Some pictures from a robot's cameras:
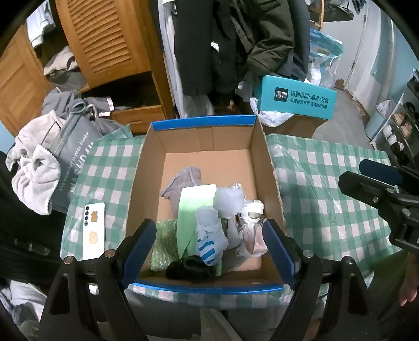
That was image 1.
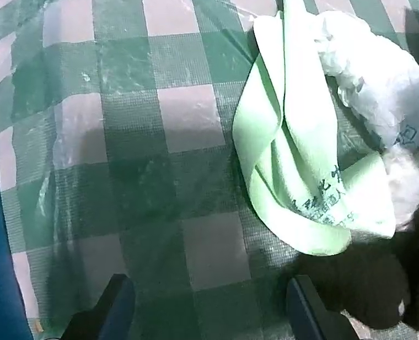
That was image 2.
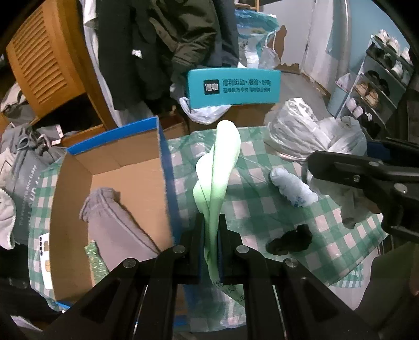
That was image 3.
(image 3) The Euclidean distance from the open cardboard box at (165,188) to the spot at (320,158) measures 0.161 meters.
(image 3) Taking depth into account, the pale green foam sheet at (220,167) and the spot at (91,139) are 0.273 meters apart.
